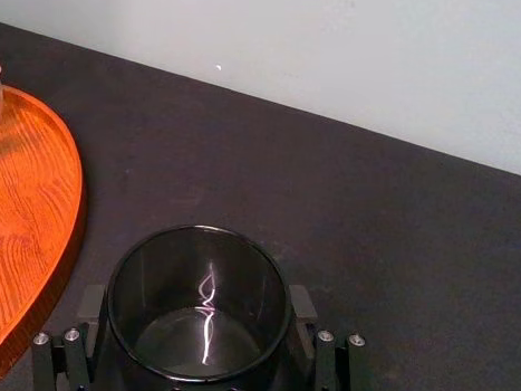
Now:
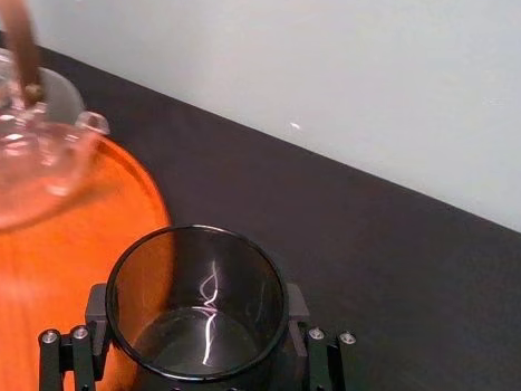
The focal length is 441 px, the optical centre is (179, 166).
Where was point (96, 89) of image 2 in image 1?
[17, 48]
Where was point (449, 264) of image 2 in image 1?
[363, 184]
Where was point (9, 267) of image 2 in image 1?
out of view
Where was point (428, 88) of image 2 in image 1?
[339, 16]
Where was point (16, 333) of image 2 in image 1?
out of view
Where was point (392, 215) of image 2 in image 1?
[311, 144]
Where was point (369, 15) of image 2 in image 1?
out of view
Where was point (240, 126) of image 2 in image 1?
[165, 74]
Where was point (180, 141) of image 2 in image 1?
[103, 92]
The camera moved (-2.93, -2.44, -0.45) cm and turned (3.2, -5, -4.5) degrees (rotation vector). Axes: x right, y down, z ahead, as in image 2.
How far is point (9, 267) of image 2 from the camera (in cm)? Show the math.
In image 1: out of view, so can't triangulate
Depth by eye ~ 27.6 cm
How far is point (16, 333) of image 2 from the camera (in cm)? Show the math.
In image 1: out of view, so can't triangulate
Depth by eye ~ 23.7 cm
